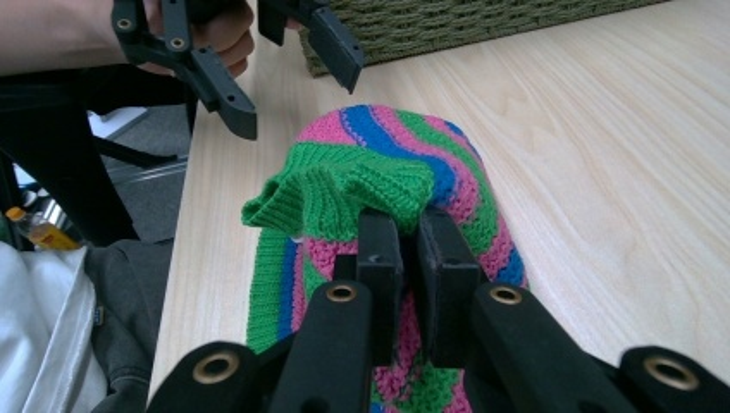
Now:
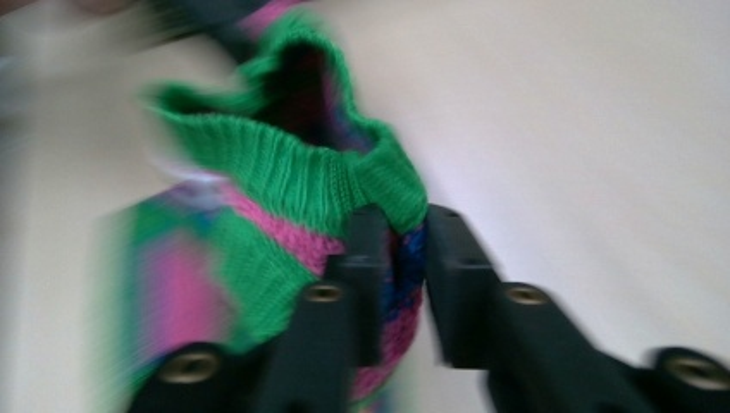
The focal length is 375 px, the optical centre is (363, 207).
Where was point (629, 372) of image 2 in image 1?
on the gripper
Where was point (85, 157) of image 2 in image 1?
[227, 168]
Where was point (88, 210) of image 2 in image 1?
[227, 214]
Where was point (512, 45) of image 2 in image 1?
[661, 91]
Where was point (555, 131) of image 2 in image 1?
out of view
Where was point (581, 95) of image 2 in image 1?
out of view
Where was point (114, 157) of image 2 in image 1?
[253, 170]
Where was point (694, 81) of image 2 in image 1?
out of view
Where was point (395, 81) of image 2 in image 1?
[531, 120]
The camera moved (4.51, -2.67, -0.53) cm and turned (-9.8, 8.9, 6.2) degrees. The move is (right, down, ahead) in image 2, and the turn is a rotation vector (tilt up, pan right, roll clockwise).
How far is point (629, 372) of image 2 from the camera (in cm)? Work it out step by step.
Same point in image 1: it moves with the camera, so can't triangulate
Depth by eye: about 5.7 cm
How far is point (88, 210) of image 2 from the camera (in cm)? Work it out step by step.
Same point in image 1: (227, 214)
Lens distortion: small
Corrected for the turn = (227, 214) rotated by (9.8, -8.9, -6.2) degrees = (153, 167)
Parallax in x = 153 - 88 = 65 px
Pixels from centre = 153 - 363 = -210 px
Depth = (focal length * move right - pixels from centre * move ahead) / parallax = (375 * 4.51 - (-210) * (-0.53)) / 65 = (1691.25 - 111.3) / 65 = 1579.95 / 65 = 24.3 cm
